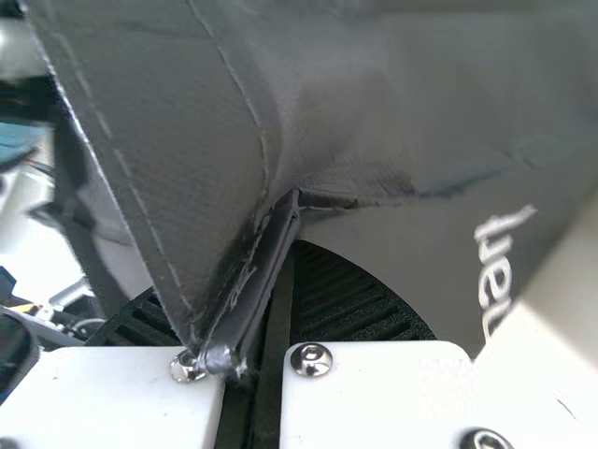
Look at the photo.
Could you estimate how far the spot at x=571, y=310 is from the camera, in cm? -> Somewhere near 27.8 cm.
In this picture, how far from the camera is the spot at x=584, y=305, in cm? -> Somewhere near 27.2 cm.
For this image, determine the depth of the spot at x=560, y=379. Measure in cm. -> About 26.5 cm from the camera.
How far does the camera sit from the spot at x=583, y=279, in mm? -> Looks like 279 mm.
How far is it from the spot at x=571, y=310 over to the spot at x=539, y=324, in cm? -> Straight line: 2.5 cm.
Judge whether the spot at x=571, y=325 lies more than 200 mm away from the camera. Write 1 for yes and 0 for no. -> 1
